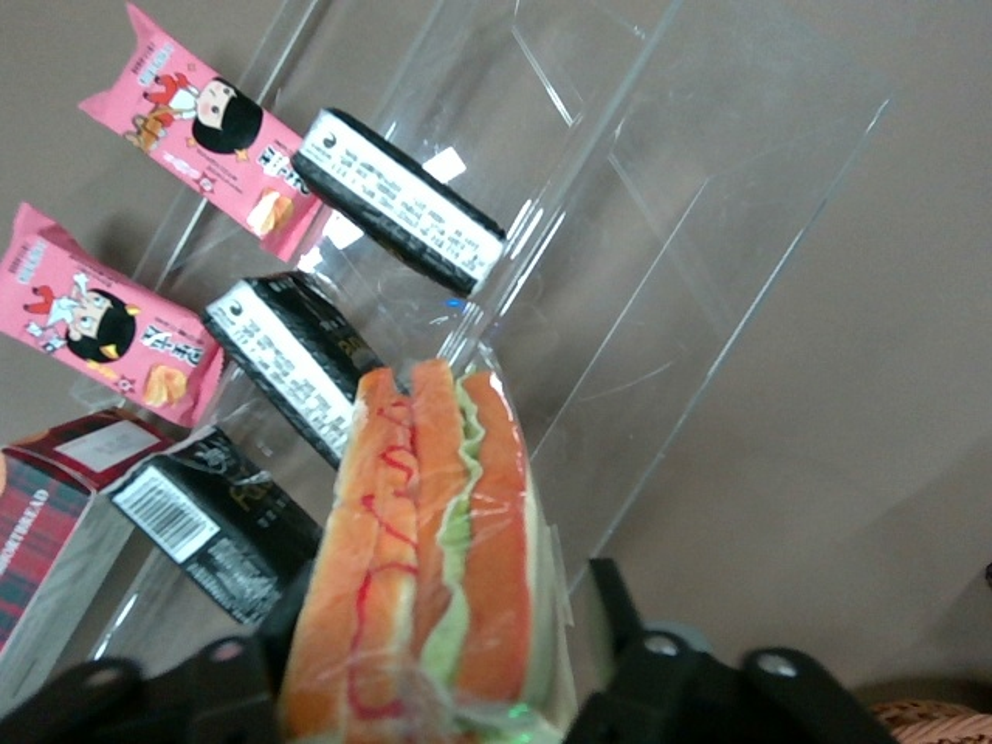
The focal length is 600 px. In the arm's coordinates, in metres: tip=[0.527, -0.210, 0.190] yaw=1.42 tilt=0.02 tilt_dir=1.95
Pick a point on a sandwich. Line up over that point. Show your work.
Sandwich: at (427, 527)
Going straight down, the gripper lands at: (465, 577)
Gap right in the picture ≈ -0.007 m
Gap up in the picture ≈ 0.021 m
Picture right, in the arm's axes = (cos(yaw), sin(yaw)) = (cos(1.42), sin(1.42)) = (0.150, 0.989)
Picture up, in the arm's axes = (-sin(yaw), cos(yaw)) = (-0.989, 0.150)
Move = gap right × picture right + gap up × picture up = -0.007 × (0.150, 0.989) + 0.021 × (-0.989, 0.150) = (-0.022, -0.004) m
Target = tip + move = (0.527, -0.210) + (-0.022, -0.004) = (0.505, -0.214) m
Length of the move = √((-0.022)² + (-0.004)²) = 0.022 m
Lined up already (within 0.02 m)? 0.022 ≥ 0.02, so no
